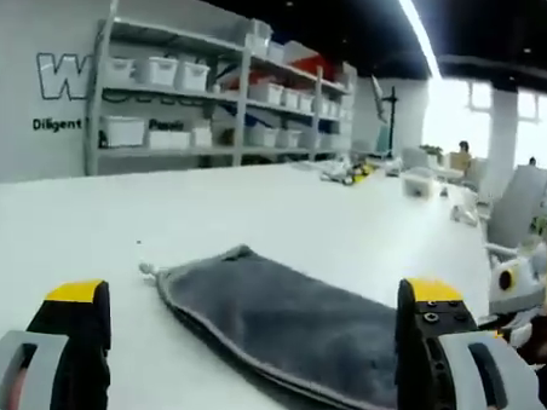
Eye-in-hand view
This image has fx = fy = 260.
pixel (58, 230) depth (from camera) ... 386 mm
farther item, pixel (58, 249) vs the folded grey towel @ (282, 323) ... Pixel (58, 249)
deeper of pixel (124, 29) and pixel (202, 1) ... Pixel (202, 1)
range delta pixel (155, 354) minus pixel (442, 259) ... -270 mm
